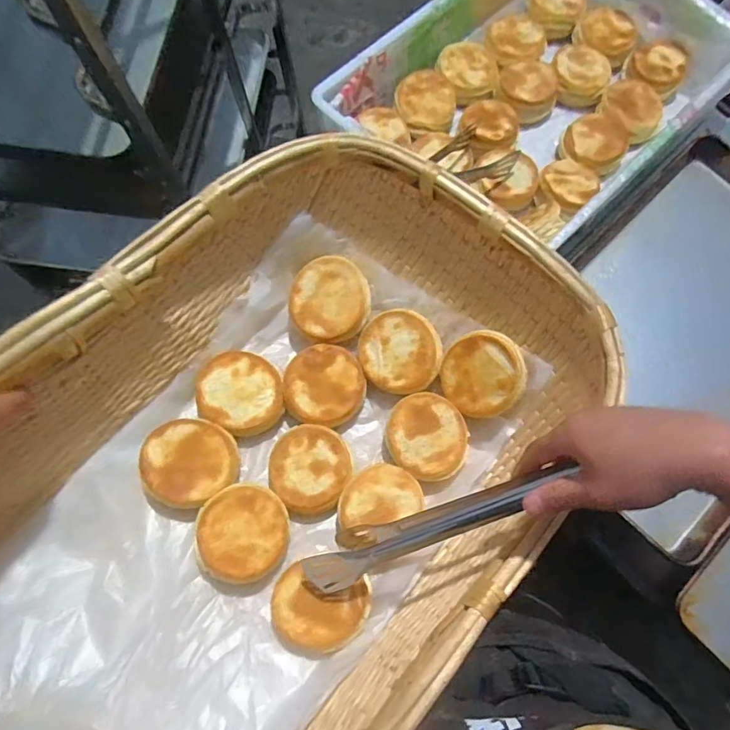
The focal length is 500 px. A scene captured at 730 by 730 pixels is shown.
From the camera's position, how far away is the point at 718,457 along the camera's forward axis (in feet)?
0.928

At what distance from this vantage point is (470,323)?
0.627 m

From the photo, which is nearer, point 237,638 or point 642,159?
point 237,638

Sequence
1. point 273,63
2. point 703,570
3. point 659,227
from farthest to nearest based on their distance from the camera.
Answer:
1. point 273,63
2. point 659,227
3. point 703,570

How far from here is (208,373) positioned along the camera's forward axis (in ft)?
2.020

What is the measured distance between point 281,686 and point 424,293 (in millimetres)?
476

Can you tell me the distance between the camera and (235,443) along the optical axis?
59.6 cm

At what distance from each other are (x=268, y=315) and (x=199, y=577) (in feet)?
1.083

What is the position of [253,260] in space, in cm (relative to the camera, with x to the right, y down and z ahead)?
(-12.9, -11.9, 63.4)

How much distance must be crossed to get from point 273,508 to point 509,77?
2.558 feet

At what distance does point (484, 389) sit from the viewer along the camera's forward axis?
1.891 feet

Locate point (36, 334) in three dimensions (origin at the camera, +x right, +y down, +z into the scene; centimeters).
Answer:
(-28.0, -2.2, 47.0)

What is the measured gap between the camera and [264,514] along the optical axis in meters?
0.555

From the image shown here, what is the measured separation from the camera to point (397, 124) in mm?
839

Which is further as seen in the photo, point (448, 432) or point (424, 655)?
point (448, 432)

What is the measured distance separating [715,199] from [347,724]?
1015 millimetres

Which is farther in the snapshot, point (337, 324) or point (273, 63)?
point (273, 63)

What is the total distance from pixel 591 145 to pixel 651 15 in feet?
1.000

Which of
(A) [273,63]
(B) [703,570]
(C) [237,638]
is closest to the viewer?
(C) [237,638]

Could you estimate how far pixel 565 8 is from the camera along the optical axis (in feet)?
3.035

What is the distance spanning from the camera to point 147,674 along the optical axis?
0.502m

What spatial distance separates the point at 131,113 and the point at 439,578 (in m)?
0.625

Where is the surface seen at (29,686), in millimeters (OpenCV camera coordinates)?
(-313, 303, 468)
